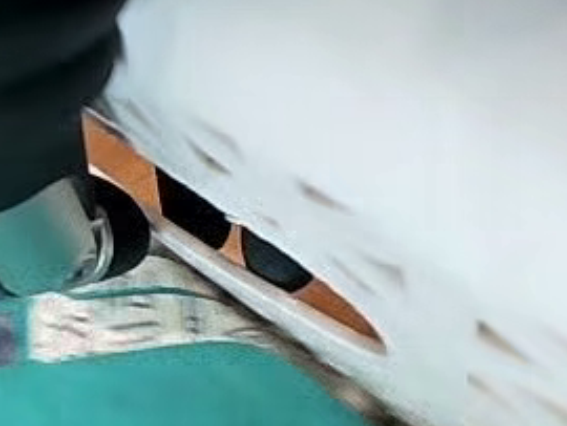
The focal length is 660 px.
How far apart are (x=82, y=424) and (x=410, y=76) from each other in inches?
3.77

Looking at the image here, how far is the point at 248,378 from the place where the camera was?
12.2 cm

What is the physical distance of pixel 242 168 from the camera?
0.069m

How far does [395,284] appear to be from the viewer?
0.225ft

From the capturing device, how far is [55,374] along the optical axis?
0.122 m

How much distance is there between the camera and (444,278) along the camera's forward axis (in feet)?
0.204

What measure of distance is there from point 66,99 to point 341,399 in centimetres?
7.3

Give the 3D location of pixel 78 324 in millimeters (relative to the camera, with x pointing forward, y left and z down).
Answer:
(121, 37, 20)

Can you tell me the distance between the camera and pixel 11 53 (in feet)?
0.212

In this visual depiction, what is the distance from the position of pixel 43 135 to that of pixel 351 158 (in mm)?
41

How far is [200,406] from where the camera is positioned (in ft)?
0.393

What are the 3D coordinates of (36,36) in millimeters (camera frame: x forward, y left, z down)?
(65, 24, -17)

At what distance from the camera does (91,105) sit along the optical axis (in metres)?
0.085

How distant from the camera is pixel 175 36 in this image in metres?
0.070

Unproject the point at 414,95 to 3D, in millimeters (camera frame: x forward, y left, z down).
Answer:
(50, -10, -9)

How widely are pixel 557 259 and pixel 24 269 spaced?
0.234ft

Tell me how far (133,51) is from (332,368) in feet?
0.222
